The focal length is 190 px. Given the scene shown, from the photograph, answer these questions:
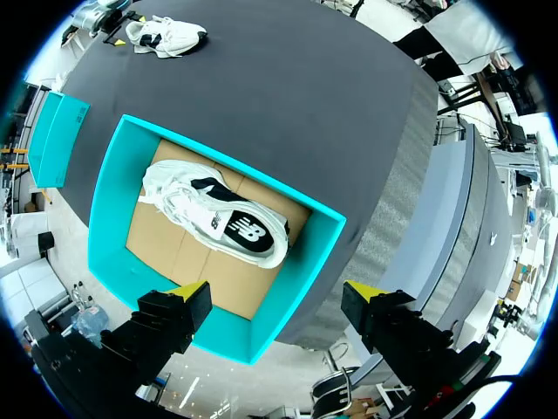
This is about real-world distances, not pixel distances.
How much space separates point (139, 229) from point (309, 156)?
0.402 meters

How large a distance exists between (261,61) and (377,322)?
0.474 m

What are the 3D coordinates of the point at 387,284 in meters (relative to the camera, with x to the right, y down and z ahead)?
(0.487, 0.312, 0.671)

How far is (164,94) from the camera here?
0.304 metres

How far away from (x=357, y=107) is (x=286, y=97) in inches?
6.41

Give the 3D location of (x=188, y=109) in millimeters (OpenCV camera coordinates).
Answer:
(-190, -223, 316)

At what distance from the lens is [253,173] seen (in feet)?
0.685

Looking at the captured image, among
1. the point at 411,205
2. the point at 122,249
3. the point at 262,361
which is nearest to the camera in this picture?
the point at 122,249

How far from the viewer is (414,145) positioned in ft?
1.199

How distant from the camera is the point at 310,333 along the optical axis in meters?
0.400

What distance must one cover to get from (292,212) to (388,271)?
648 mm

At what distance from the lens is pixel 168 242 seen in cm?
34.1

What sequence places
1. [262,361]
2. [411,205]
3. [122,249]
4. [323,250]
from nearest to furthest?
[323,250], [122,249], [411,205], [262,361]

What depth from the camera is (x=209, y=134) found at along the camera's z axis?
12.87 inches

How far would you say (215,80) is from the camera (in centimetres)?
31.1

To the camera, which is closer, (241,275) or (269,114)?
(269,114)

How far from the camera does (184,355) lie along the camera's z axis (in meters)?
1.236

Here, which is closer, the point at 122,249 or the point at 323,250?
the point at 323,250

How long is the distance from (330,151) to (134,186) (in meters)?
0.417

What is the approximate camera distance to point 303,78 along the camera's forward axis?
32.5 cm

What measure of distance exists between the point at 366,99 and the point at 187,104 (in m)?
0.411

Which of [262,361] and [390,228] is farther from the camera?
[262,361]

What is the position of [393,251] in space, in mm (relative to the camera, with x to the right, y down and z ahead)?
(293, 96, 393)
